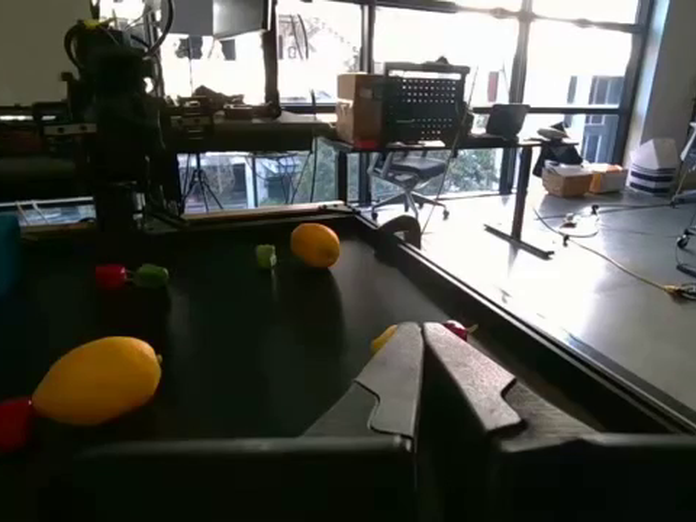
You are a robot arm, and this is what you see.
In reality, the yellow fruit seen at (99, 383) is 54 mm wide.
